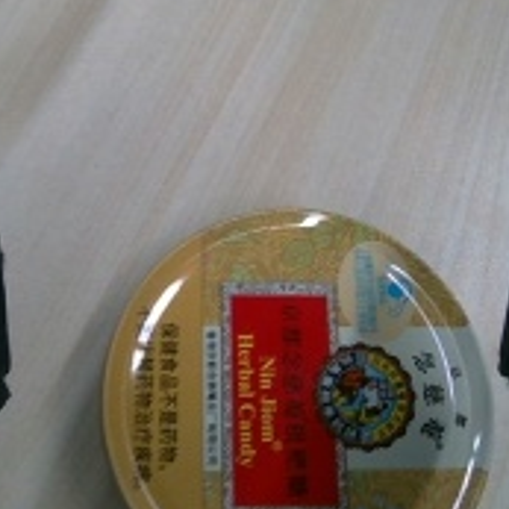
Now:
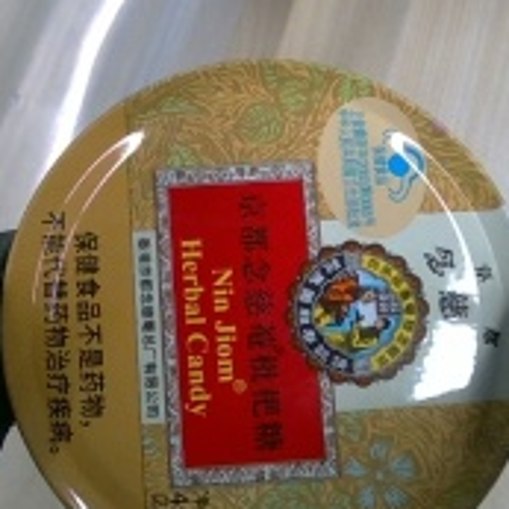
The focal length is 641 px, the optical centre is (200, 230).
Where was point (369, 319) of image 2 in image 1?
moved
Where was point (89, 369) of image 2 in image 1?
moved
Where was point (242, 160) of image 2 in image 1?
moved
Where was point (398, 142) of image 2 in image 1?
moved
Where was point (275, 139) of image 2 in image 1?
moved
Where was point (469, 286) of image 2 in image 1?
moved
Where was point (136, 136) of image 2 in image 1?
moved
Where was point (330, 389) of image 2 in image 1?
moved
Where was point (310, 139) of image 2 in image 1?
moved
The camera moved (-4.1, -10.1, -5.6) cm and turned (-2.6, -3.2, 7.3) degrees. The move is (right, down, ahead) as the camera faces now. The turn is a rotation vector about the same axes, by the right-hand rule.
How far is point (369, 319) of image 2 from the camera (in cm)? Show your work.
Same point in image 1: it moved, so can't triangulate
Depth ~ 7.7 cm
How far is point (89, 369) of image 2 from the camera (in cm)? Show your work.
Same point in image 1: it moved, so can't triangulate
Depth ~ 7.8 cm
